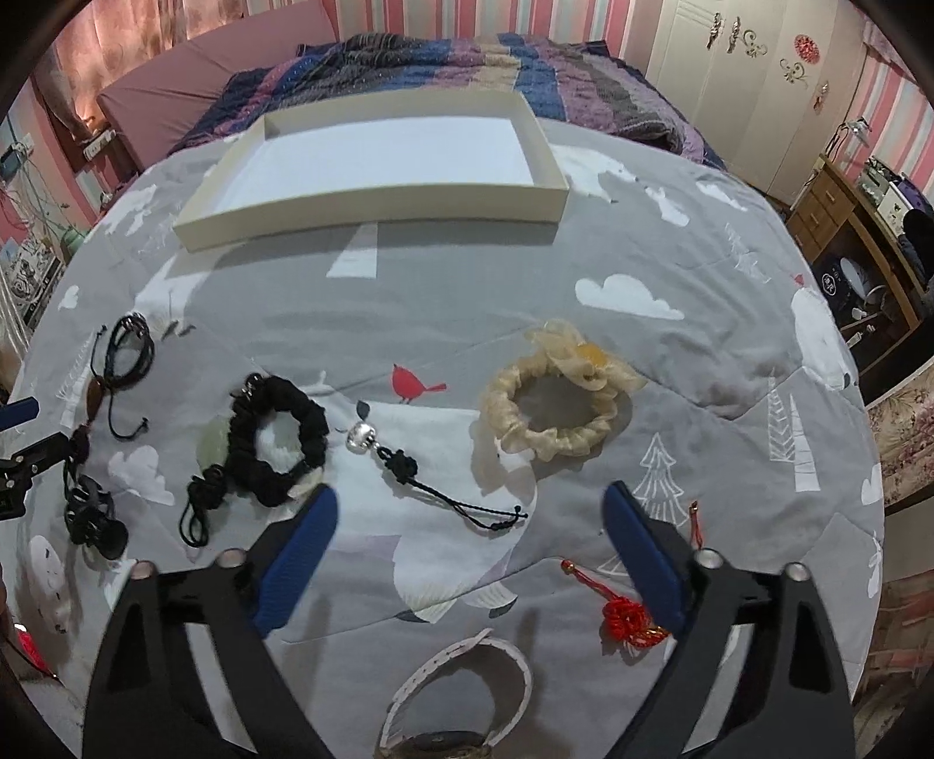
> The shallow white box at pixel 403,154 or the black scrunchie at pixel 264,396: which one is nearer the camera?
the black scrunchie
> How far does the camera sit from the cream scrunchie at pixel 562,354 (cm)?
~17.7 centimetres
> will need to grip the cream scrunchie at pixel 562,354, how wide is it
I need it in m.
~0.062 metres
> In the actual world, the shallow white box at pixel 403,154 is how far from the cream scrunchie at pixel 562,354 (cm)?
~26.8 centimetres
